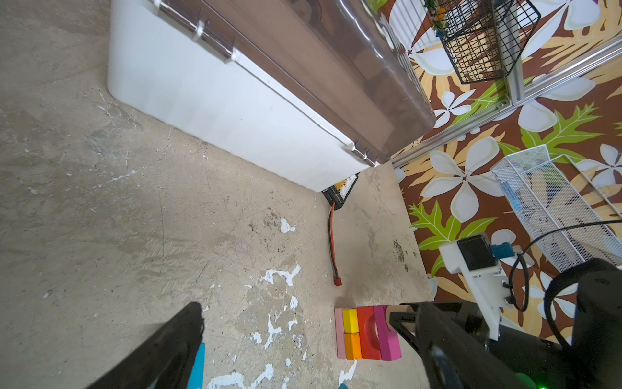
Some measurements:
Query: i need the depth for pixel (555, 161)
[inches] Answer in a sentence.
Result: I'd estimate 22.7 inches.
Query: Find the real distance, not the image one, between pixel (197, 238) and pixel (210, 228). [inches] Tell me briefly.
Result: Roughly 0.7 inches.
Query: Checking: how far is pixel (555, 161) from pixel (259, 366)? [inches] Tell me briefly.
Result: 32.5 inches
